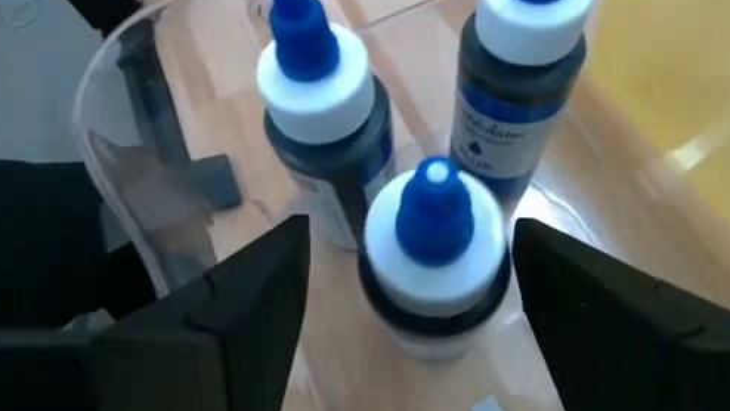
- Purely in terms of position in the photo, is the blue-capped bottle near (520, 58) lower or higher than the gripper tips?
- higher
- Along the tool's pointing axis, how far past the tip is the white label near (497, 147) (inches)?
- 1.9 inches
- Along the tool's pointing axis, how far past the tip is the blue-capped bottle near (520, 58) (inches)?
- 1.0 inches
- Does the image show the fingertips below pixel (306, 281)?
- no
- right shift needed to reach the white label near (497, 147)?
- yes
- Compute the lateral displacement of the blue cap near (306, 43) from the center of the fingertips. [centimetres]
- 2.3 centimetres to the left
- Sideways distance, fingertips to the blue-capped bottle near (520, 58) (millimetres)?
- 27 millimetres to the right
